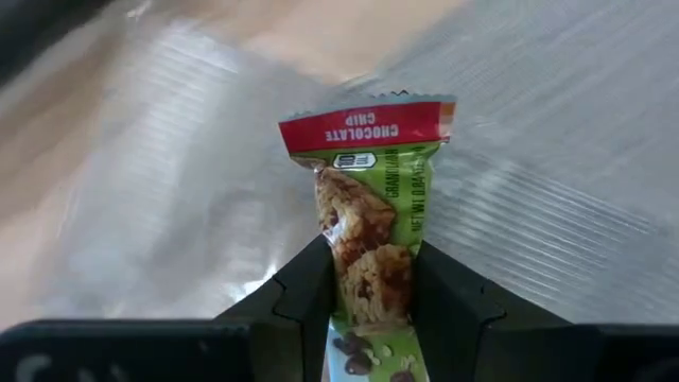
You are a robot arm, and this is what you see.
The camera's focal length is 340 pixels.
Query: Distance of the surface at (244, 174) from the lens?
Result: 11.3cm
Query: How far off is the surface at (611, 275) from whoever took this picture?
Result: 11.7cm
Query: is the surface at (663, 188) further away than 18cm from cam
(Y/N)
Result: N
